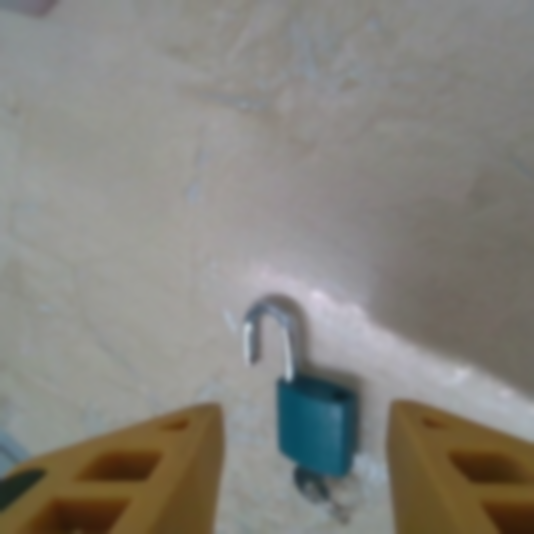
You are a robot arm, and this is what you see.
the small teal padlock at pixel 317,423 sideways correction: 3 millimeters right
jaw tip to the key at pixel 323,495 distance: 66 millimeters
